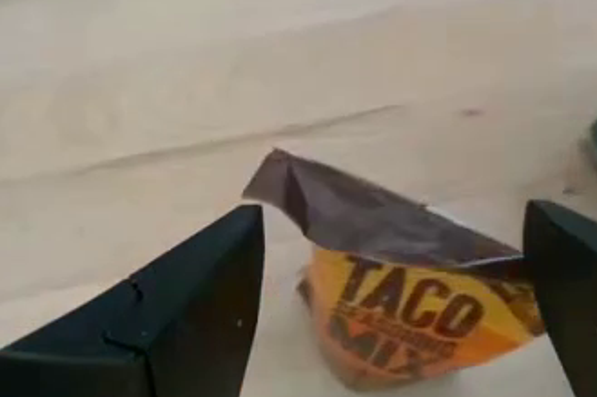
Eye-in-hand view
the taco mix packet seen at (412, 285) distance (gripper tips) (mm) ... 12
